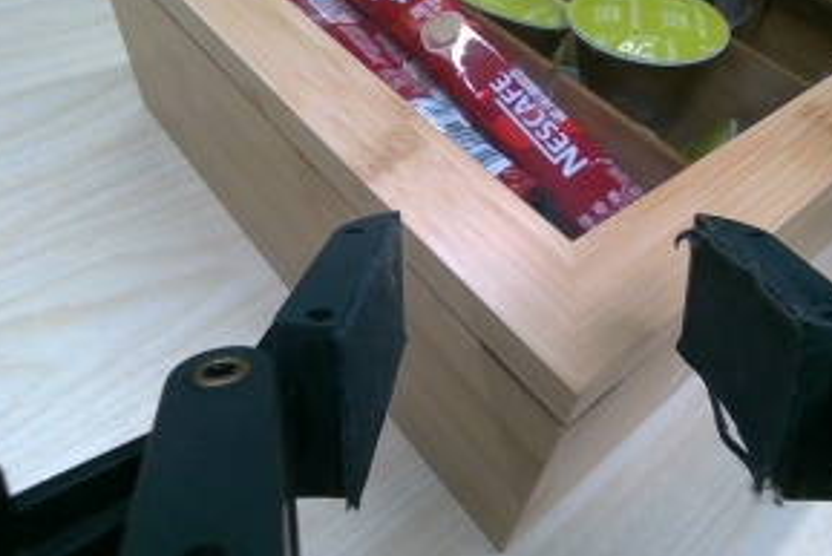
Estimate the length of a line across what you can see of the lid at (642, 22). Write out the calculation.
Real size ≈ 5.1 cm
Edge pixels: (572, 4), (725, 43)
Size in pixels = √((725 - 572)² + (43 - 4)²) = 158 px
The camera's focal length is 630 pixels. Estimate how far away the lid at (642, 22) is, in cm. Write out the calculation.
Depth = focal length · real size / size in pixels = 630 · 5.1 / 158 = 20.3 cm
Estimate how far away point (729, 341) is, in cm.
8.4
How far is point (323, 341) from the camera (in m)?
0.07
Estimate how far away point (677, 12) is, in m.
0.20
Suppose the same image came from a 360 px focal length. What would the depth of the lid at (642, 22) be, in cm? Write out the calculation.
Depth = focal length · real size / size in pixels = 360 · 5.1 / 158 = 11.6 cm
